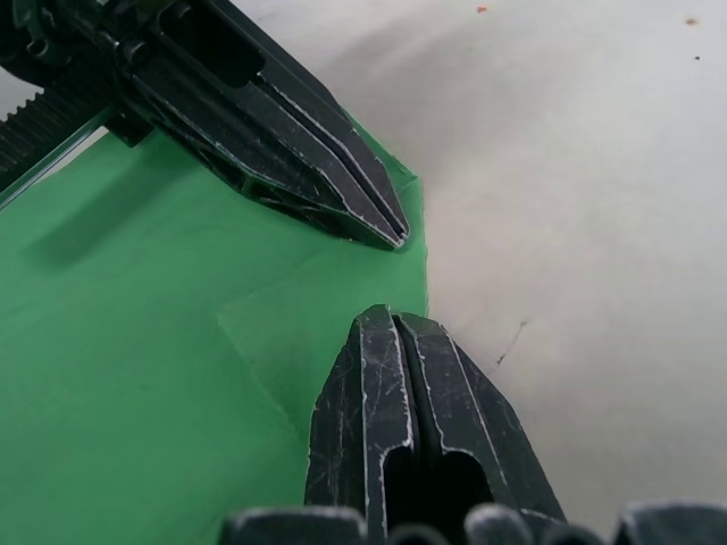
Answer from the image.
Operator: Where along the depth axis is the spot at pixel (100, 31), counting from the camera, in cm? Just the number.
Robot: 9.4
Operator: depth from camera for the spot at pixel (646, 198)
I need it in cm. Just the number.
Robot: 11.9
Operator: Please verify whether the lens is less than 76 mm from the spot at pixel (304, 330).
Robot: Nope.
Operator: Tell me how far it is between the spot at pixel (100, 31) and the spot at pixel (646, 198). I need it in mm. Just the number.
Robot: 140
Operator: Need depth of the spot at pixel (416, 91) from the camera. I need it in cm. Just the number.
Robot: 15.0
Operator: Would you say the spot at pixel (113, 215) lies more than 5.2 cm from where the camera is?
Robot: Yep.
